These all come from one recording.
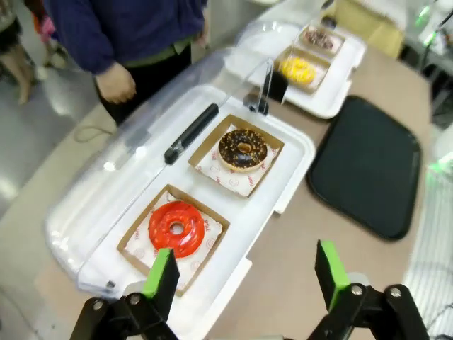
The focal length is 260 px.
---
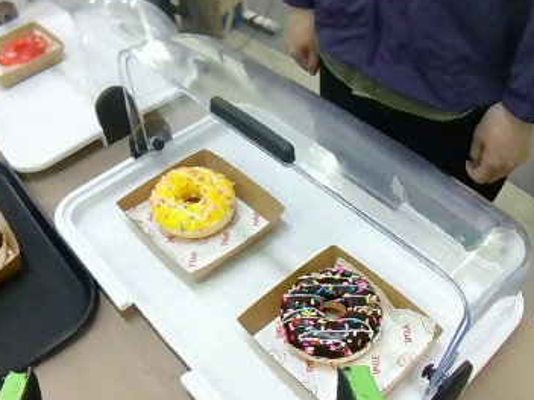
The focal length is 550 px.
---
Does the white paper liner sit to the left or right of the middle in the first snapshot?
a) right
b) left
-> b)
